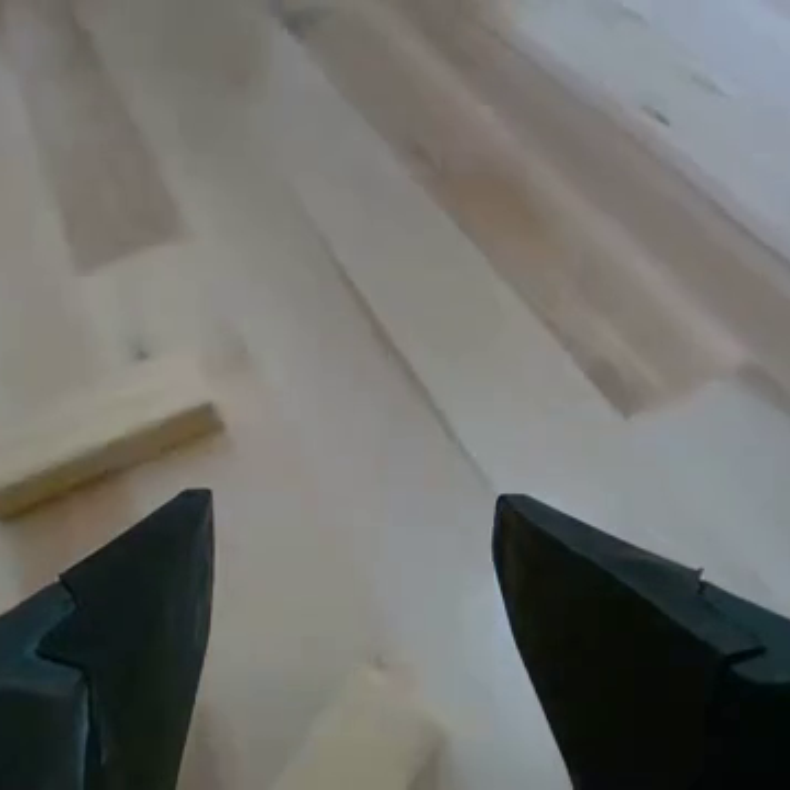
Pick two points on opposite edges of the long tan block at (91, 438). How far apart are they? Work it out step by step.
Physical size ≈ 2.6 cm
Edge pixels: (73, 396), (106, 473)
Size in pixels = sqrt((106 - 73)^2 + (473 - 396)^2) = 84 px
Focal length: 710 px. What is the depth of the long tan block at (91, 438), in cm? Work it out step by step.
Depth = focal length * physical size / size in pixels = 710 * 2.6 / 84 = 22.0 cm
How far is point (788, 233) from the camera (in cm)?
22.8
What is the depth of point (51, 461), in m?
0.209
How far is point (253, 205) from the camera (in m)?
0.279
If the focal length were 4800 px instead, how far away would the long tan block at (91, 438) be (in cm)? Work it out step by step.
Depth = focal length * physical size / size in pixels = 4800 * 2.6 / 84 = 148.6 cm
